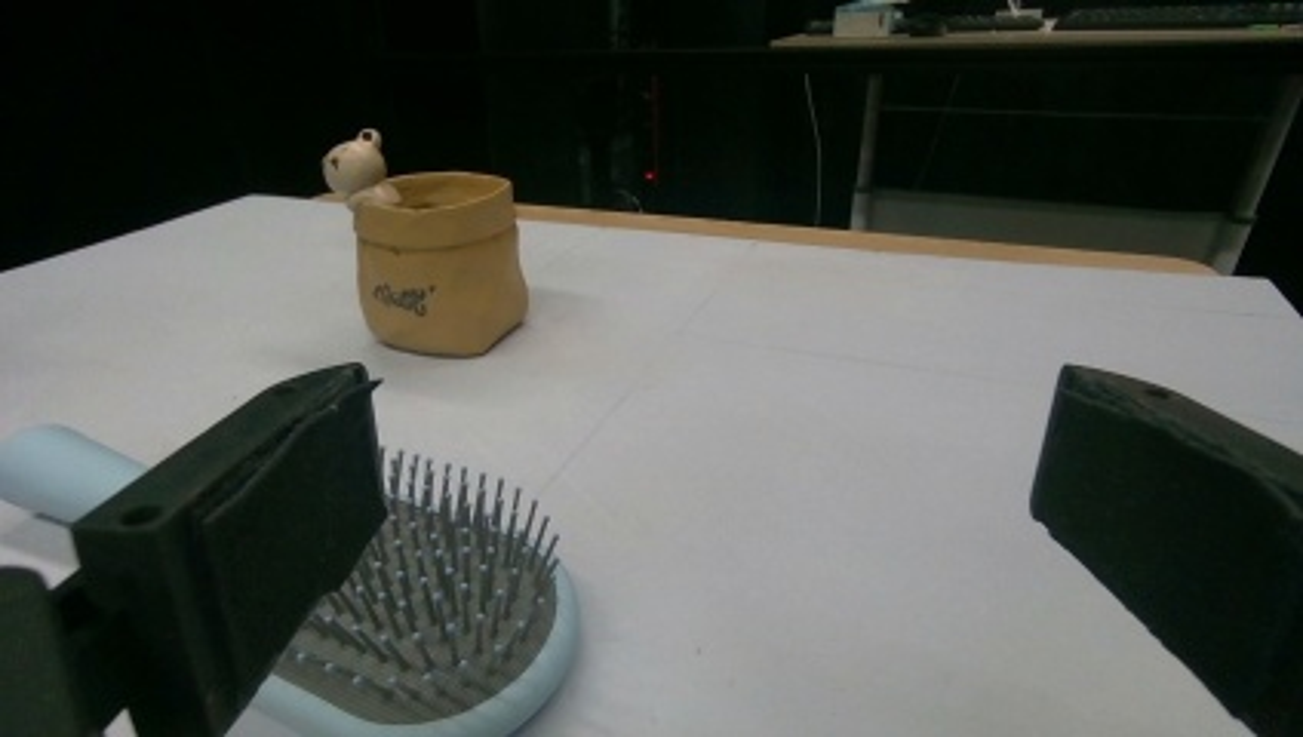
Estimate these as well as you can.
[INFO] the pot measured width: 79 mm.
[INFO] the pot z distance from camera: 307 mm.
